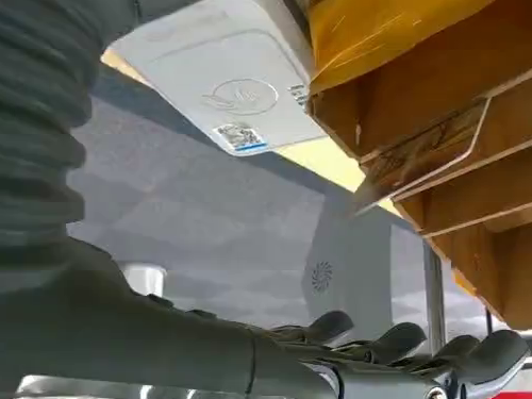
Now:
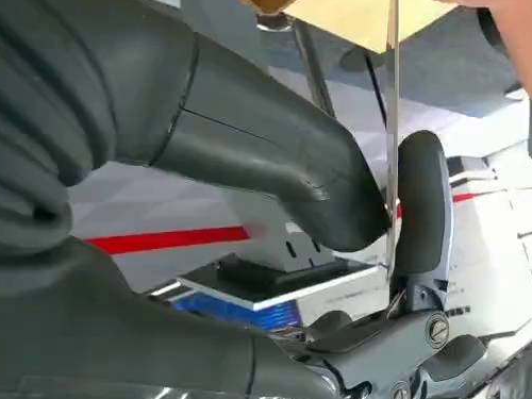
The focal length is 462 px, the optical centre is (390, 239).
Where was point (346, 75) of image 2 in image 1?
hidden
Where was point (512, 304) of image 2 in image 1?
out of view
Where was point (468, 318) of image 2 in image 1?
out of view
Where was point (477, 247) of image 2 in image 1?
out of view
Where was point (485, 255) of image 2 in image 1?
out of view
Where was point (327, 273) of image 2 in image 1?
out of view
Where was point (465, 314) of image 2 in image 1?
out of view
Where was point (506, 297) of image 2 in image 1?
out of view
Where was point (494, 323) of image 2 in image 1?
out of view
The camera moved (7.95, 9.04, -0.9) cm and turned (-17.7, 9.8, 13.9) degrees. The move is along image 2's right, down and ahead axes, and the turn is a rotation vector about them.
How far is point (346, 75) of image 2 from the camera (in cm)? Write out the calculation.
Same point in image 1: hidden, so can't triangulate
Estimated depth ≈ 260.2 cm
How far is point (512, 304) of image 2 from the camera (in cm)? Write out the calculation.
Same point in image 1: out of view, so can't triangulate
Estimated depth ≈ 562.0 cm
